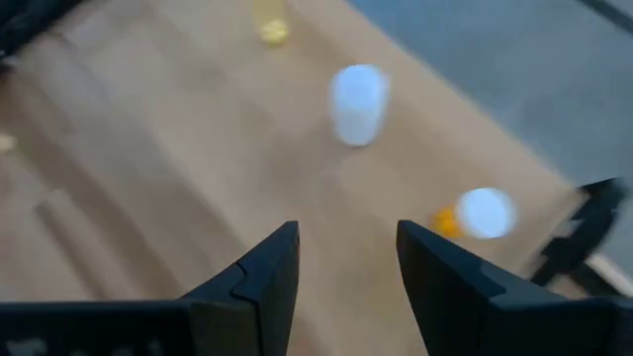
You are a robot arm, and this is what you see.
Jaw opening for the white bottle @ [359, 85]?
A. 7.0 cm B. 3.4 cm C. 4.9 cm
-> B
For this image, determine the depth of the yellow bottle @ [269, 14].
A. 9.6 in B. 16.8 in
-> A
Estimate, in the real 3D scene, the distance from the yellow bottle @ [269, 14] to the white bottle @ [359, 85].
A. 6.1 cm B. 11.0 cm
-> B
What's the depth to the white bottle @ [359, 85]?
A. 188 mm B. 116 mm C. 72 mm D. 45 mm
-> A
